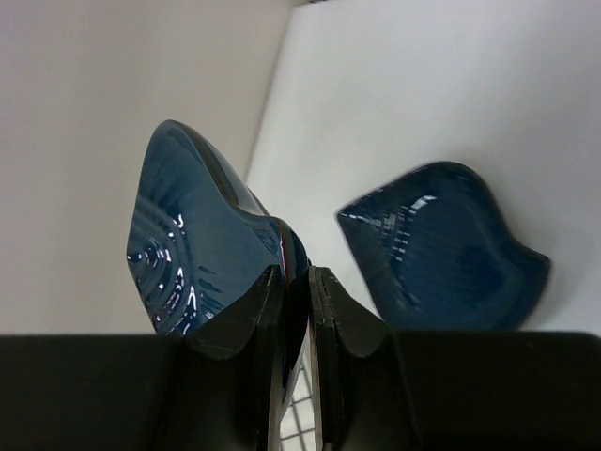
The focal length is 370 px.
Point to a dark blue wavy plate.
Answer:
[197, 254]

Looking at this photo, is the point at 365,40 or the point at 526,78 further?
the point at 365,40

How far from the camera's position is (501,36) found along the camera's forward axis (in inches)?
12.57

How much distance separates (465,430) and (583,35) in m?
0.351

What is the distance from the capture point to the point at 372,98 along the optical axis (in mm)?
434

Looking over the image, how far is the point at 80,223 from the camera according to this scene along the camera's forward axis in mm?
547

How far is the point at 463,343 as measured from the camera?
32mm

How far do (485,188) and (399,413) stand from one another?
295mm

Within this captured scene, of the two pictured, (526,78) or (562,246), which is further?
(526,78)

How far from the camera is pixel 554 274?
27.0 centimetres

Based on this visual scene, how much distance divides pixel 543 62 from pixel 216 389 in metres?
0.352

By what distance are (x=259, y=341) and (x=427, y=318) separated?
0.905 ft

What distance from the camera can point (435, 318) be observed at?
311 millimetres

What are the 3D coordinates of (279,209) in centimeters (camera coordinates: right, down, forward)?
(-2.7, -2.1, 56.3)

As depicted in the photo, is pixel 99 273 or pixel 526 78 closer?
pixel 526 78

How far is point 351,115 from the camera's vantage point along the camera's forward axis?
459mm

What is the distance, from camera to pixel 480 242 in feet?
0.948

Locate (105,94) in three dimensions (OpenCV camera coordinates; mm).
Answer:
(-261, -177, 500)
